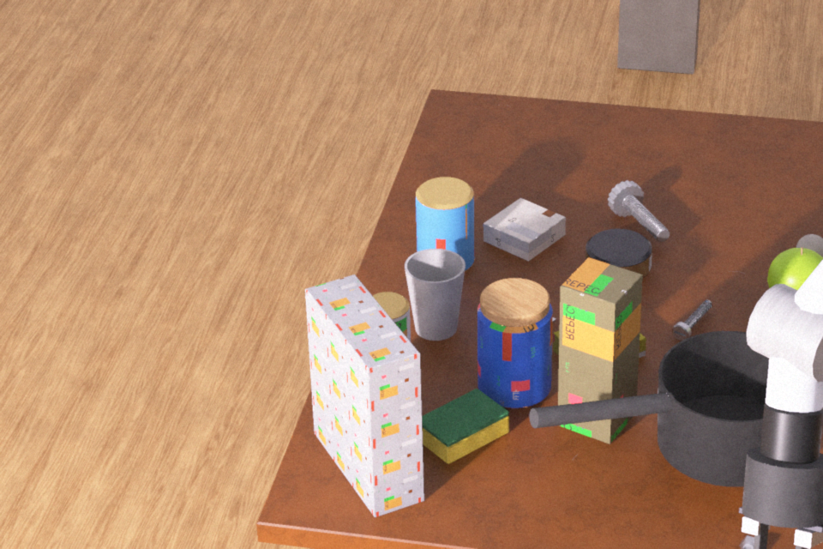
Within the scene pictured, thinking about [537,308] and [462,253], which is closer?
[537,308]

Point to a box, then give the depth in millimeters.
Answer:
(366, 395), 2275 millimeters

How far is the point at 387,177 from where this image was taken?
427.0 cm

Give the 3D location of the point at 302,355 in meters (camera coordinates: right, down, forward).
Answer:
(-0.195, 0.144, 3.790)

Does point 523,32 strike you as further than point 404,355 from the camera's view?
Yes

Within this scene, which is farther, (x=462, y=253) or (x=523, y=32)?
(x=523, y=32)

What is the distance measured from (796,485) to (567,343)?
0.487 meters

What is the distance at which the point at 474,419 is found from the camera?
2.453 metres

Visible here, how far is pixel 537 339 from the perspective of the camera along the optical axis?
2463mm

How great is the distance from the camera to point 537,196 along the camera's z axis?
2899 mm

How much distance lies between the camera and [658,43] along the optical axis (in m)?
4.553

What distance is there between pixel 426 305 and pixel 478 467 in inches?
9.94

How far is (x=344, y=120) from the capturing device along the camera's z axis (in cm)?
445.9

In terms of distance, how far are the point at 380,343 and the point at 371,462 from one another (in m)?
0.137

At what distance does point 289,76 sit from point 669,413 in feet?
7.769

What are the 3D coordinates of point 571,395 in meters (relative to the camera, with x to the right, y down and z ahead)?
(0.184, 0.139, 2.453)

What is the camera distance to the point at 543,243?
2.783 metres

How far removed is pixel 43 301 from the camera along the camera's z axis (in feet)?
12.947
